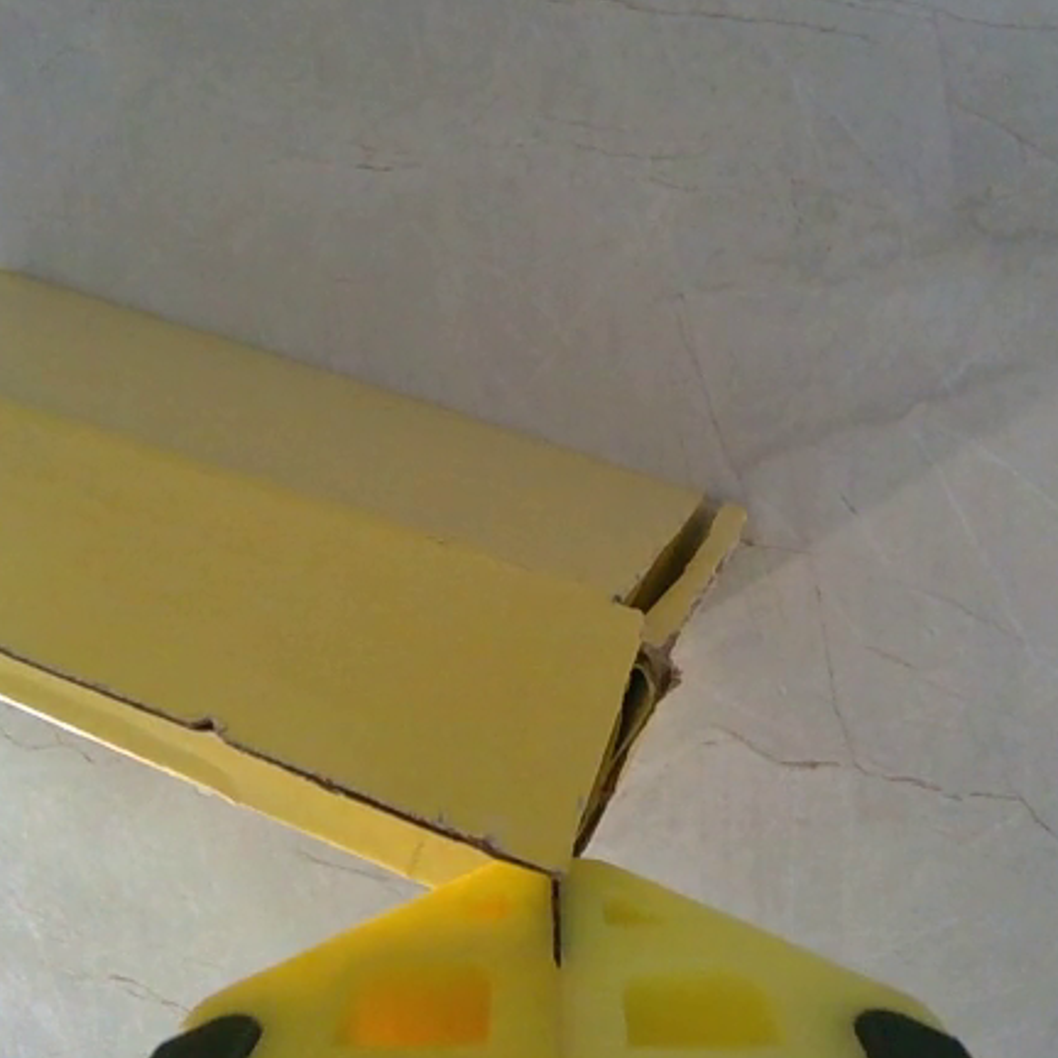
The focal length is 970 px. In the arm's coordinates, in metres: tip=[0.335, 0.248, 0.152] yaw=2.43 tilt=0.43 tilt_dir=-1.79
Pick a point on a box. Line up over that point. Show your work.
Box: pixel (385, 618)
Spot straight below the gripper: (674, 648)
Offset right in the image ≈ -0.022 m
Offset up in the image ≈ 0.026 m
Image right, in the arm's axes = (cos(yaw), sin(yaw)) = (cos(2.43), sin(2.43)) = (-0.757, 0.653)
Image up, in the arm's axes = (-sin(yaw), cos(yaw)) = (-0.653, -0.757)
Move = offset right · image right + offset up · image up = -0.022 · (-0.757, 0.653) + 0.026 · (-0.653, -0.757) = (0.000, -0.034) m
Goal = tip + move = (0.335, 0.248) + (0.000, -0.034) = (0.335, 0.214) m
Distance to move = √(0.000² + (-0.034)²) = 0.034 m
Lined up before moving (within 0.02 m)? 0.034 ≥ 0.02, so no
